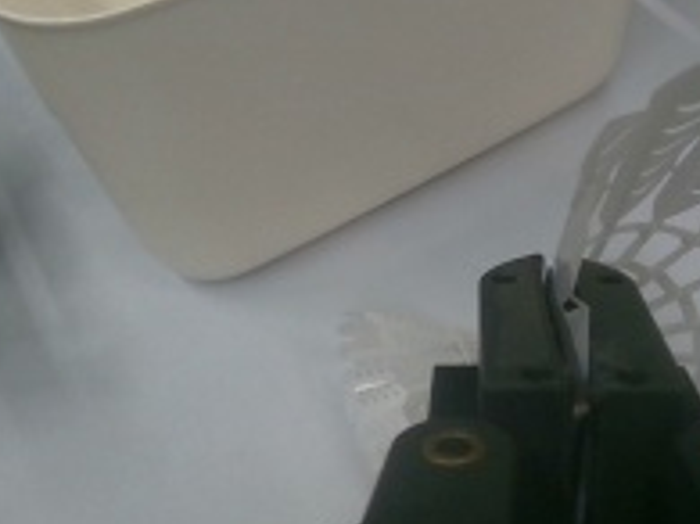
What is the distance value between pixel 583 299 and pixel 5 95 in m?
0.40

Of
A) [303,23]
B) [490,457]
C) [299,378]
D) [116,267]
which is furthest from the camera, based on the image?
[116,267]

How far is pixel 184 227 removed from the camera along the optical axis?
0.30 meters

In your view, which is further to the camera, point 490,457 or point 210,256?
point 210,256

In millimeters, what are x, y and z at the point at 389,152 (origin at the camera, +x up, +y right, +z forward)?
(44, 17, 321)

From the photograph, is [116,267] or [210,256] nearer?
[210,256]

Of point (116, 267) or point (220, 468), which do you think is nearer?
point (220, 468)

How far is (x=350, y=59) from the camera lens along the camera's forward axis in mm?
270

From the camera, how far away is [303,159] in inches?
11.75

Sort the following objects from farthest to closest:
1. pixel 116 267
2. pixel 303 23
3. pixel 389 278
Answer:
pixel 116 267 > pixel 389 278 > pixel 303 23

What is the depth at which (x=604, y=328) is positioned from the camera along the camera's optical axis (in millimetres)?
91

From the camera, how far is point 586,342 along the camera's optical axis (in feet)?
0.29

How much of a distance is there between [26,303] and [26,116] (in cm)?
11.4

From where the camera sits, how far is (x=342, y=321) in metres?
0.33

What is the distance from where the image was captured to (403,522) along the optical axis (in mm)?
64

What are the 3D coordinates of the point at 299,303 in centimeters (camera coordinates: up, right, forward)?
(-1.8, -2.0, 33.7)

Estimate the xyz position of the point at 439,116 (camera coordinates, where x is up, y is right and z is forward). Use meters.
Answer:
(0.059, 0.038, 0.319)

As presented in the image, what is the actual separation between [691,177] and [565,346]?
0.247 feet

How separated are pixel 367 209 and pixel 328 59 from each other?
0.09 meters

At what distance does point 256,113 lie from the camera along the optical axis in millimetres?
270

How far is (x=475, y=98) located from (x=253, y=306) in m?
0.13

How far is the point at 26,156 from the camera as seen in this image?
407mm

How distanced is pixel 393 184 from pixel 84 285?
14.0 centimetres
